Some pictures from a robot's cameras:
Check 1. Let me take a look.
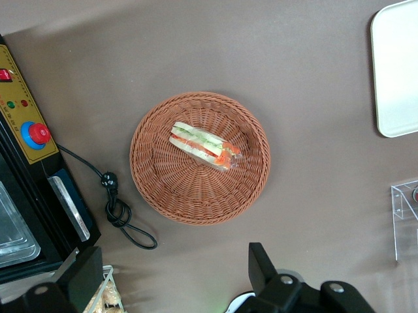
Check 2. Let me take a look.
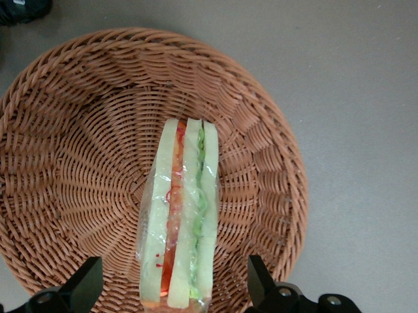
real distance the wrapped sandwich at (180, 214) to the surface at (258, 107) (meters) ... 0.105
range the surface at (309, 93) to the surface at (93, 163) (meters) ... 0.231
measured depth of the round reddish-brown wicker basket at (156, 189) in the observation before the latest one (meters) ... 0.575
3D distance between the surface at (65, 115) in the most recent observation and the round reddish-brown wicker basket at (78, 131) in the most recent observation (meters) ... 0.019
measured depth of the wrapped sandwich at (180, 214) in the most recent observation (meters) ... 0.184
